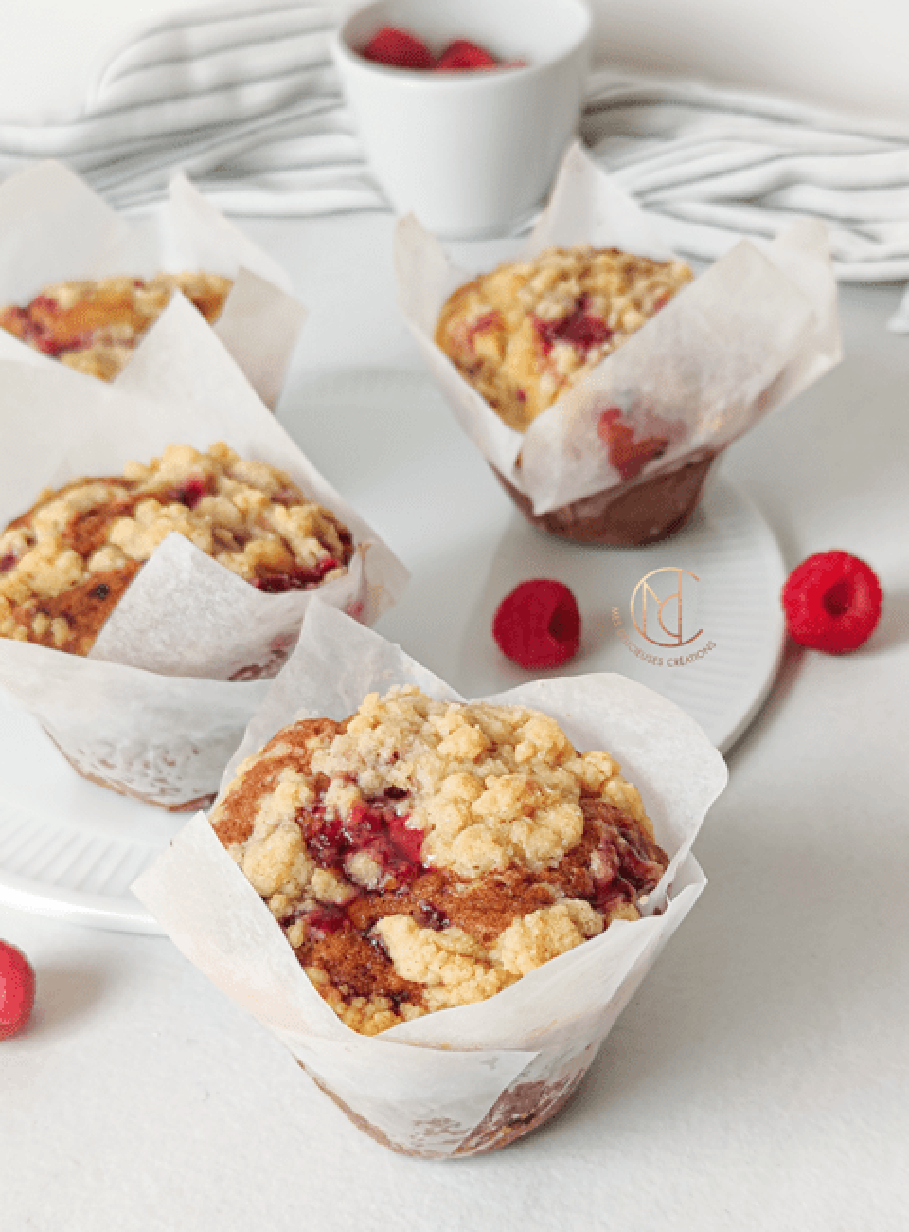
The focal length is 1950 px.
In the real world, how wide is the parchment paper wrapper seen at x=485, y=1037?
Roughly 0.091 m.

Quick check: width of the fresh raspberry seen at x=832, y=601?
About 0.023 m, judging by the image.

Report the longest visible dimension of the muffin seen at x=434, y=851.
Approximately 0.078 m.

